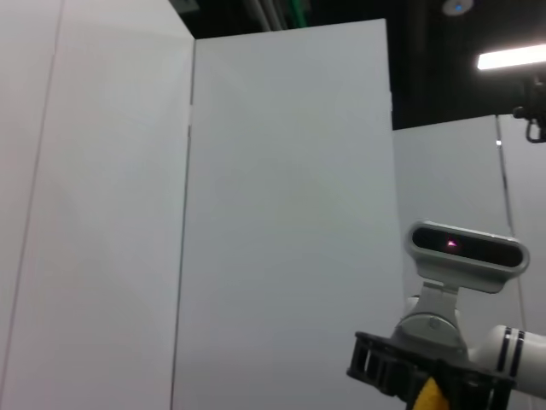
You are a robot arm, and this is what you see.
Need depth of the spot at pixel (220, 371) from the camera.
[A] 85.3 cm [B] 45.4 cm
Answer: [A] 85.3 cm
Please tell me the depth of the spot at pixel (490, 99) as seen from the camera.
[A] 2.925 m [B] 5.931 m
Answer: [A] 2.925 m
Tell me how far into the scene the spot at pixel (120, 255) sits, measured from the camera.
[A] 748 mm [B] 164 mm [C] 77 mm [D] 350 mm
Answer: [A] 748 mm
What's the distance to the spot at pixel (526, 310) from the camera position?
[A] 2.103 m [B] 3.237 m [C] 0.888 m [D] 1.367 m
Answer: [D] 1.367 m
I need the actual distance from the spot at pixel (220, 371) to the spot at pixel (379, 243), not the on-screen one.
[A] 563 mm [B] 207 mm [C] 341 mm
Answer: [C] 341 mm
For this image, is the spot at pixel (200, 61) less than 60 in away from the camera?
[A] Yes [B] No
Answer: [A] Yes
